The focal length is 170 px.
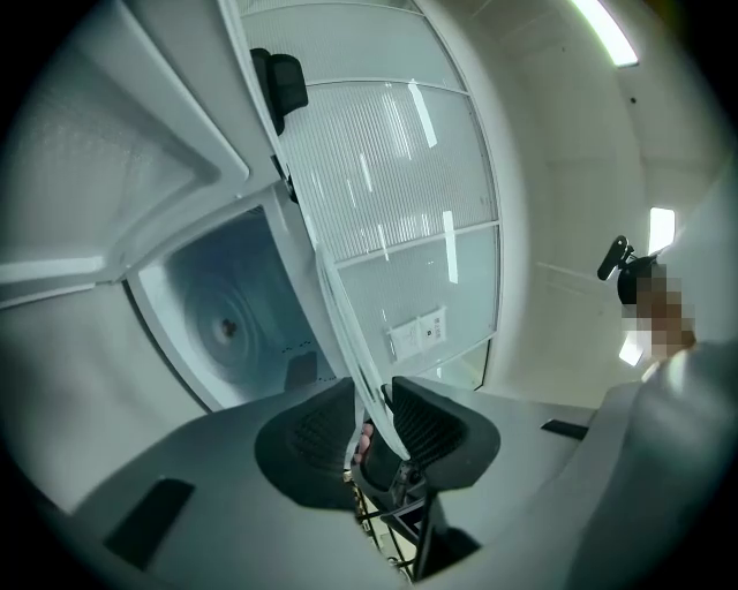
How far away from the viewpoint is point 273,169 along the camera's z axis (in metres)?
0.100

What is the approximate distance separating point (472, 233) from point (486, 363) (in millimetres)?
1542

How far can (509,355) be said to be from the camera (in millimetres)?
1780

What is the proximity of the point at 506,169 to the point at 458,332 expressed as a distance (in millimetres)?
1464

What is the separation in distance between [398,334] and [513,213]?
1453mm

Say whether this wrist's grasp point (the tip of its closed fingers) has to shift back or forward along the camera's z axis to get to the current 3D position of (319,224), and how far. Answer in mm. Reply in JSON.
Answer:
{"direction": "forward", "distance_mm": 737}

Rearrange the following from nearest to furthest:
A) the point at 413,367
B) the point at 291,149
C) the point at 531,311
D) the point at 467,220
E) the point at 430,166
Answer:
the point at 291,149 → the point at 430,166 → the point at 467,220 → the point at 413,367 → the point at 531,311

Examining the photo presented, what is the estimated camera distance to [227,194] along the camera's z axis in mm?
100

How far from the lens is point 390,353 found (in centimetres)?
122.2

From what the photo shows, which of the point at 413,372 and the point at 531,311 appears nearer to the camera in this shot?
the point at 413,372

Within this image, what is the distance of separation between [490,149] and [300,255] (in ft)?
5.479

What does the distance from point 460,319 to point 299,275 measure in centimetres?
144.8

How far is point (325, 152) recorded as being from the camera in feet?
2.411

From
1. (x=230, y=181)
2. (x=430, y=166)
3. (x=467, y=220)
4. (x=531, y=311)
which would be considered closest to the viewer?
(x=230, y=181)

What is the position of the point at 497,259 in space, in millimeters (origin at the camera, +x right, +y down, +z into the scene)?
(1080, -276, 1274)

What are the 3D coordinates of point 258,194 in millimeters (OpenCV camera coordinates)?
(-98, -87, 126)

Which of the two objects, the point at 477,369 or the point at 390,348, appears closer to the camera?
the point at 390,348

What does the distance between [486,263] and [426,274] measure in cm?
59.3

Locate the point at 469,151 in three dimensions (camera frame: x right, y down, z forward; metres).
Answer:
(0.706, -1.002, 0.931)

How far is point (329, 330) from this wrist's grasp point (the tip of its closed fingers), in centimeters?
9.4

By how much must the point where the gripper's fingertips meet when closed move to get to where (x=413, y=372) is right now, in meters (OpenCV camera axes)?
(0.354, 0.627, 1.254)

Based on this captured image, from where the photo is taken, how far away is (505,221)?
1189 millimetres

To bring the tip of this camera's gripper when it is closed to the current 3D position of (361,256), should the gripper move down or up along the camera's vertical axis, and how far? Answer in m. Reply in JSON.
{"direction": "up", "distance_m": 0.255}

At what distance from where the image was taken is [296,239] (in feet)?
0.494

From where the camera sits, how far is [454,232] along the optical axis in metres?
1.084

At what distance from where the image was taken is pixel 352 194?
0.843 metres

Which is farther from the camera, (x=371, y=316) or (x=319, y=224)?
(x=371, y=316)
